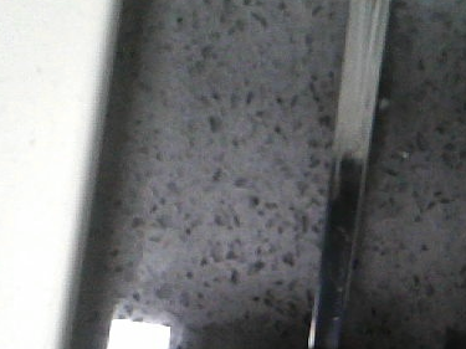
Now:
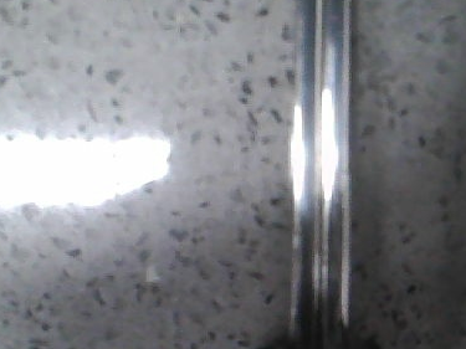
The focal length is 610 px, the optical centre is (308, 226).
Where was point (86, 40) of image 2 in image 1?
out of view
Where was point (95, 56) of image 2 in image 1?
out of view
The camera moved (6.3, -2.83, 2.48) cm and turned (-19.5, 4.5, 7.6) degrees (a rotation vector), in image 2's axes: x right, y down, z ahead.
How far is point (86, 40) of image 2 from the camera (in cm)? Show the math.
In image 1: out of view, so can't triangulate
Estimated depth ≈ 9.9 cm
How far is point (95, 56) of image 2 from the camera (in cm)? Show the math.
In image 1: out of view, so can't triangulate
Estimated depth ≈ 10.0 cm
